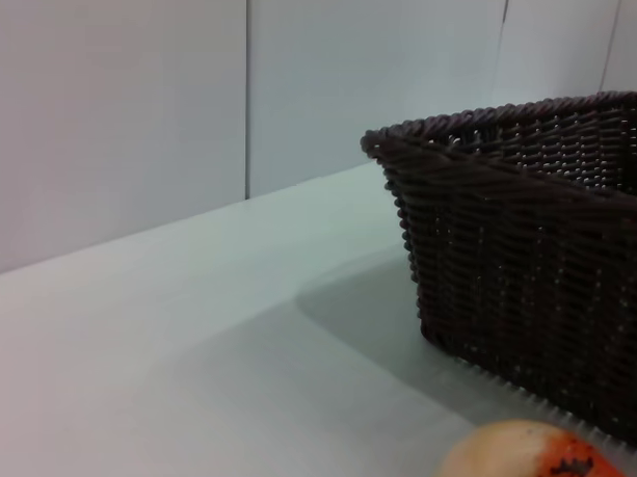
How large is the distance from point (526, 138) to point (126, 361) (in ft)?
0.874

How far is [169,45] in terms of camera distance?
16.50 inches

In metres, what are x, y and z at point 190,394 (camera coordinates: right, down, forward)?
(-0.061, 0.074, 0.302)

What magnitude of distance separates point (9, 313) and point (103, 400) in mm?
101

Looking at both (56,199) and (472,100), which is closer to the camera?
(56,199)

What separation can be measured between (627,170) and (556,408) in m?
0.229

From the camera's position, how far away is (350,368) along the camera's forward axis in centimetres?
32.7

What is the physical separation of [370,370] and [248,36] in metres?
0.267

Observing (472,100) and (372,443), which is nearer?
(372,443)

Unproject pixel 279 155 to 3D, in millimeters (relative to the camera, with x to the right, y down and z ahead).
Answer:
(-33, -70, 531)

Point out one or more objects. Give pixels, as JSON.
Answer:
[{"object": "pastry", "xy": [528, 458]}]

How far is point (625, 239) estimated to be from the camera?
0.750ft

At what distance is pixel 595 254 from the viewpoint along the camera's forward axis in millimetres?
240

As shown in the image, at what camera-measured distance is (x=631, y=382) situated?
262mm

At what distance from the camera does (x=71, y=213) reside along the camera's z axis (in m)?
0.413

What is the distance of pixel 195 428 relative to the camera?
0.281 metres

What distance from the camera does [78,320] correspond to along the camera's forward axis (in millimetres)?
354
